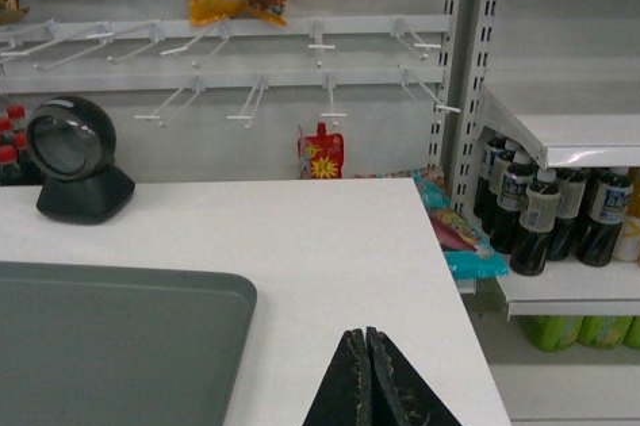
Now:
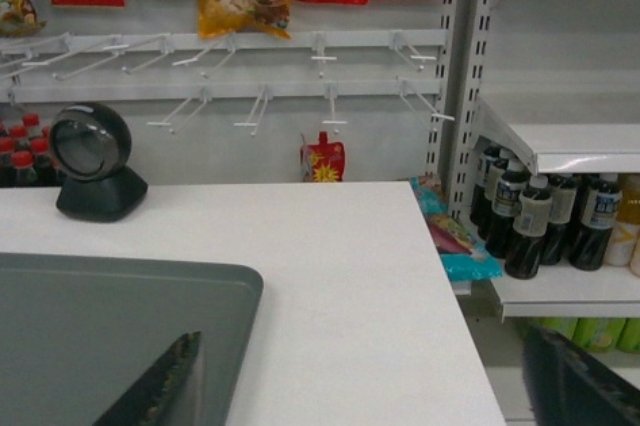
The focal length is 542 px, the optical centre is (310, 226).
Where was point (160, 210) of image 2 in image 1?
[148, 210]
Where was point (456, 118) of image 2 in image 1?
[461, 108]
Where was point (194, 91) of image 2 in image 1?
[186, 81]
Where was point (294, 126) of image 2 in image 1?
[291, 117]
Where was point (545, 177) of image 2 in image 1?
[554, 171]
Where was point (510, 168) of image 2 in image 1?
[516, 160]
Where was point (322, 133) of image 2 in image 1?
[320, 124]
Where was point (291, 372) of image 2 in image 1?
[287, 395]
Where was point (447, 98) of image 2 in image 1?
[450, 87]
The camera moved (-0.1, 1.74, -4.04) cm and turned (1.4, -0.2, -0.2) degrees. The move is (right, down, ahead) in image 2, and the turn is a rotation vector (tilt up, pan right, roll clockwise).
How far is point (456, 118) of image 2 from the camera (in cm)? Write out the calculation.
Same point in image 1: (461, 108)
Lens distortion: small
Corrected for the turn = (461, 108) rotated by (-1.4, 0.2, 0.2) degrees = (463, 122)
Parallax in x = 463 − 456 = 7 px, too small to triangulate
Depth by eye ≈ 115.9 cm
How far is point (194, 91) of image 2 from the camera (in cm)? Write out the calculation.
Same point in image 1: (186, 81)
Lens distortion: small
Corrected for the turn = (186, 81) rotated by (-1.4, 0.2, 0.2) degrees = (189, 95)
Parallax in x = 189 − 194 = -5 px, too small to triangulate
Depth by eye ≈ 110.1 cm
